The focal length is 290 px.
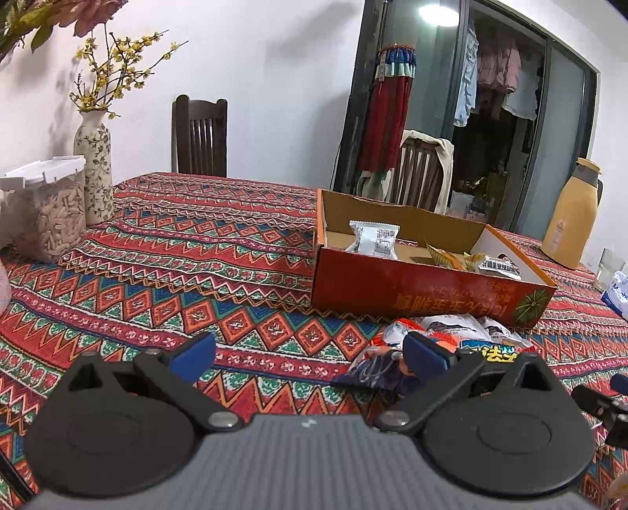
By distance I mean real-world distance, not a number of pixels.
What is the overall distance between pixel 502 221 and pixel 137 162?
12.694 feet

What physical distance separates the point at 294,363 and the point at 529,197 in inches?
106.91

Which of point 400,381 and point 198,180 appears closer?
point 400,381

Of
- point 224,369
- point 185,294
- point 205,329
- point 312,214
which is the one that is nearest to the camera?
point 224,369

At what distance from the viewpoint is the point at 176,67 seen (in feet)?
2.202

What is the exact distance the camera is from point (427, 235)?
49.4cm

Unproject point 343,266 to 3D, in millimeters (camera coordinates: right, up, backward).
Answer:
(32, -4, -277)

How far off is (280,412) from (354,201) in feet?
1.196

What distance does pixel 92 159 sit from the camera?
345 mm

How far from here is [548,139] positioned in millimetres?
1724

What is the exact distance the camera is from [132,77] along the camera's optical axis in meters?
0.376

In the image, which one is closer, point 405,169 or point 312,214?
point 312,214

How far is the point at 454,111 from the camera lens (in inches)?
70.36

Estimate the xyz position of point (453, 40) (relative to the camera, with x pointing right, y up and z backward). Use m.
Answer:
(1.087, 1.674, -1.541)

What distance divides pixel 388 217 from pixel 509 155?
404.8cm

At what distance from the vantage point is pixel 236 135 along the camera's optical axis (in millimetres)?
1429

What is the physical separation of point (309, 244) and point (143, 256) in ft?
0.785

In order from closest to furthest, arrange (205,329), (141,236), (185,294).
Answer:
(205,329)
(185,294)
(141,236)

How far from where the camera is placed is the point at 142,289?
278 mm

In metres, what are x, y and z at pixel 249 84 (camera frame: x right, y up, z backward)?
(-0.340, 0.988, -1.392)

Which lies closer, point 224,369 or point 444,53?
point 224,369

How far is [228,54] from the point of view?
99.9 cm

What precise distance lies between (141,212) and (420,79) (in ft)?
6.849
